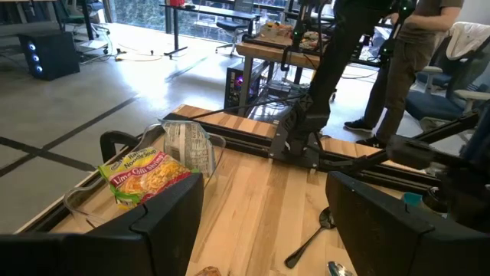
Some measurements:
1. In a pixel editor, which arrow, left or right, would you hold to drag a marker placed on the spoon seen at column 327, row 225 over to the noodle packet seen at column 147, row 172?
left
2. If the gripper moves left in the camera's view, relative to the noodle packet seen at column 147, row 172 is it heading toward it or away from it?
toward it
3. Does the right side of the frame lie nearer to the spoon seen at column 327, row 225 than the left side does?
yes
